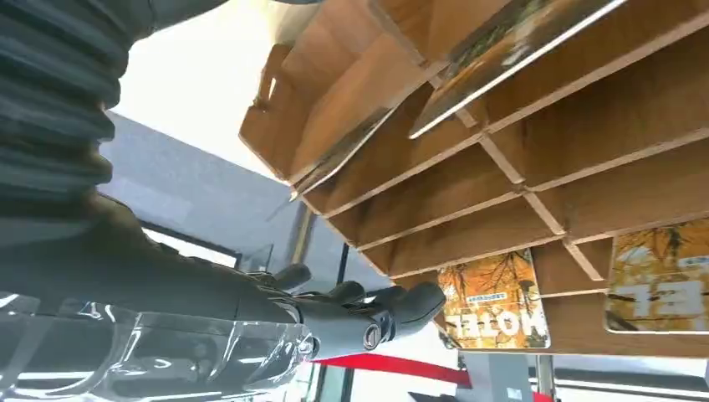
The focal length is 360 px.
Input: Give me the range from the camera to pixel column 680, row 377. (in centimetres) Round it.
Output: 531 centimetres.
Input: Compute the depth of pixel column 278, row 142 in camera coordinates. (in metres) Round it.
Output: 0.19 metres.
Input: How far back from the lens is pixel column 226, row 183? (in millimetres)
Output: 2054 millimetres.
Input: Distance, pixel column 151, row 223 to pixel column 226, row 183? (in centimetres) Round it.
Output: 114 centimetres.
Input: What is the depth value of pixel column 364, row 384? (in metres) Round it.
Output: 3.20 metres.
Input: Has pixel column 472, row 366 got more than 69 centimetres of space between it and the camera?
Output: Yes.
